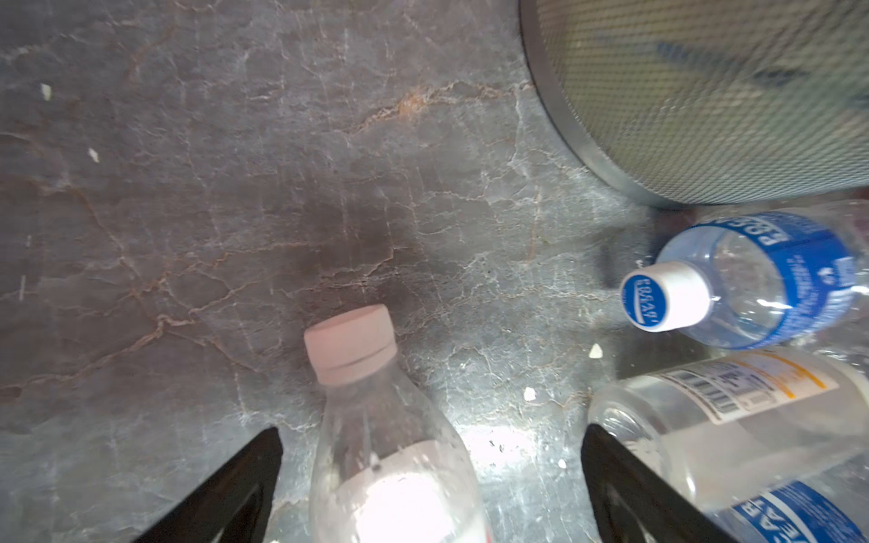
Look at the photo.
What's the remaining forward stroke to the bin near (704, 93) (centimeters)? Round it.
7 cm

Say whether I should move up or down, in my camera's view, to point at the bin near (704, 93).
up

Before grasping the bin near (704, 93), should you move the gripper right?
yes

